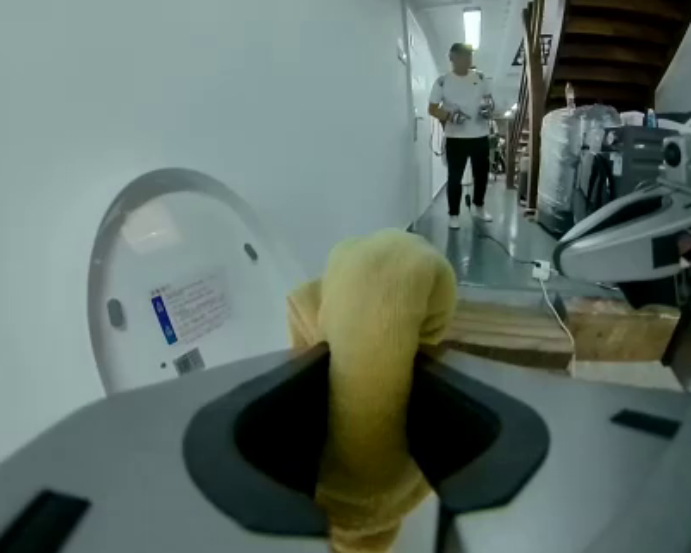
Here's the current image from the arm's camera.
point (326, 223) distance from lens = 91.5 cm
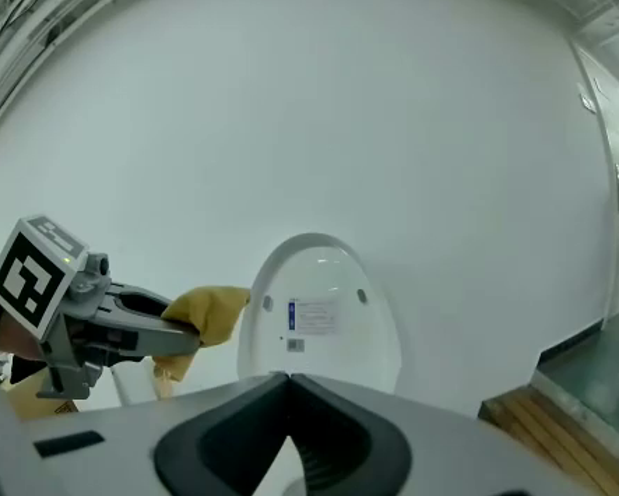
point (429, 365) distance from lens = 61.3 cm
